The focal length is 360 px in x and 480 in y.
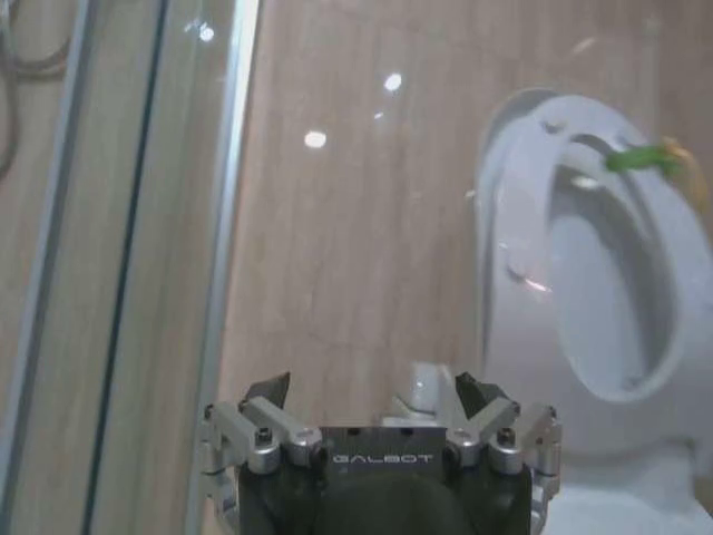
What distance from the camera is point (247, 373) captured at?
791 mm

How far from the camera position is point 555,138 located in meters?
0.57

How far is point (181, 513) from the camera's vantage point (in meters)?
0.72

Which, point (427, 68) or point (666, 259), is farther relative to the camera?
point (427, 68)

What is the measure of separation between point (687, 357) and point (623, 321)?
9.4 cm

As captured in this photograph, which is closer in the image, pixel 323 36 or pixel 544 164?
pixel 544 164

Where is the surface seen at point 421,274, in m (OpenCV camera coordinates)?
(0.150, 0.005, 0.870)

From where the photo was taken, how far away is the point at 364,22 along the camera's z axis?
0.91m

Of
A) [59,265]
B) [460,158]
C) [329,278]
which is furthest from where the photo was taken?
[460,158]

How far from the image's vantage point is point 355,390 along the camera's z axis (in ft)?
2.69

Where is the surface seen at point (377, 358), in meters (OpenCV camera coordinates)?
(0.041, 0.149, 0.835)

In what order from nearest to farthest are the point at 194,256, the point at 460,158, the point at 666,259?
the point at 666,259 < the point at 194,256 < the point at 460,158

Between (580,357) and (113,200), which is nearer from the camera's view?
(113,200)

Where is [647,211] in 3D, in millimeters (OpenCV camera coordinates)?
(450, -71, 558)

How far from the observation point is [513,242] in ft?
1.67

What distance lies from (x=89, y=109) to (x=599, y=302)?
2.400 feet

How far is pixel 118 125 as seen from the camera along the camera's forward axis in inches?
15.47

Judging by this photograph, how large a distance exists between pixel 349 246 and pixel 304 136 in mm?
227

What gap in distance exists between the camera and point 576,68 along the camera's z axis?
99.6 centimetres

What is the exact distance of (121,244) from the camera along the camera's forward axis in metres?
0.39

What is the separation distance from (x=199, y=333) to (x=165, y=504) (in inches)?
9.96

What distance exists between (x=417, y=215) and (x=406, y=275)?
0.12 metres

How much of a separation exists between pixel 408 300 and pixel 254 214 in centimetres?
38.8
